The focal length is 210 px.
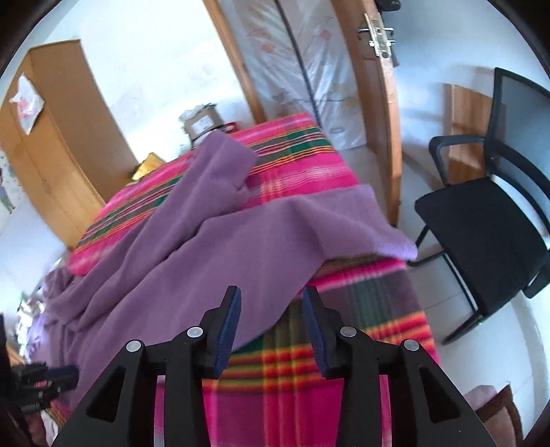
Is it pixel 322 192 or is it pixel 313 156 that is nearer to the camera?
pixel 322 192

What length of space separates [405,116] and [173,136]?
1.605 meters

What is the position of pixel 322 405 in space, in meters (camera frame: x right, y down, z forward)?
(0.027, 0.097, 0.091)

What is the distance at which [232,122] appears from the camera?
4.063 ft

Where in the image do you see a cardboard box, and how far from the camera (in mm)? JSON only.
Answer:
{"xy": [203, 120], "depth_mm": 1110}

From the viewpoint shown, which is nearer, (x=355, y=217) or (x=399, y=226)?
(x=355, y=217)

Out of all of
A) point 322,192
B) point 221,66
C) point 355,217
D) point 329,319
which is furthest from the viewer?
point 221,66

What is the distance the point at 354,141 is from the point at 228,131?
1113mm

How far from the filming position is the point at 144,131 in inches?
47.28

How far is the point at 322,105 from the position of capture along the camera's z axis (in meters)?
1.425

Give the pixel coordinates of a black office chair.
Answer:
(481, 224)

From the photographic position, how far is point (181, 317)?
0.498 ft

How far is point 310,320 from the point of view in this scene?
0.309 feet

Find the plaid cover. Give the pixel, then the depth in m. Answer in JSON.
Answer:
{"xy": [309, 395], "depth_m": 0.098}

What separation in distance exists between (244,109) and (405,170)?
3.882 ft

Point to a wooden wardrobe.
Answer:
(58, 138)

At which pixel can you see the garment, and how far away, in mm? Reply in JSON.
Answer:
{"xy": [385, 237], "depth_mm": 125}

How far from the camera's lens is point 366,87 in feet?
3.486

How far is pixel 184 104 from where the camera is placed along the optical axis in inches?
43.94

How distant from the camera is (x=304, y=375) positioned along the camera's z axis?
108 millimetres

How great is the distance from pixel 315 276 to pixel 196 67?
1447 mm

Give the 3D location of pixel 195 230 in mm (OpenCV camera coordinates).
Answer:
(-82, -6, 207)

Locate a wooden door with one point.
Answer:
(375, 86)
